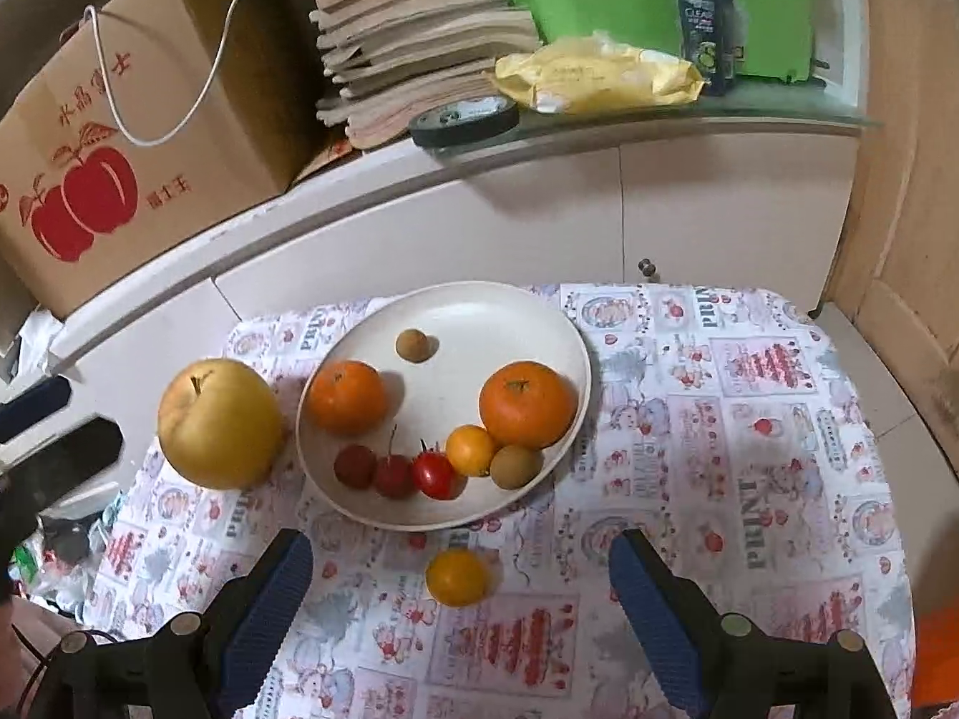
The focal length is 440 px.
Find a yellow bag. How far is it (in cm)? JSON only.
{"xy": [597, 75], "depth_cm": 25.1}
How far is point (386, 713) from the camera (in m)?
0.188
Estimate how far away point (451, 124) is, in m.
0.282
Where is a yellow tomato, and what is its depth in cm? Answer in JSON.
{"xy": [469, 449], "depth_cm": 23.9}
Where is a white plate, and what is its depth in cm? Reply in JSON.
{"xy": [518, 305], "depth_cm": 30.8}
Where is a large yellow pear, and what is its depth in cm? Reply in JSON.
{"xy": [220, 425], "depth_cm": 24.5}
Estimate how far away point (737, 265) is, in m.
0.492
